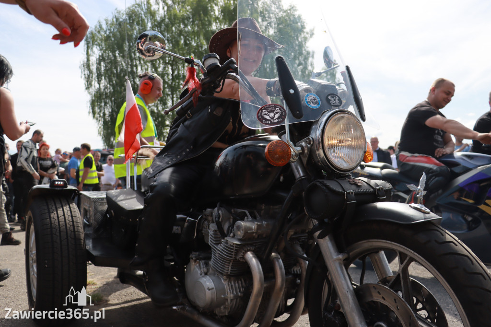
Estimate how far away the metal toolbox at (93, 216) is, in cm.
314.3
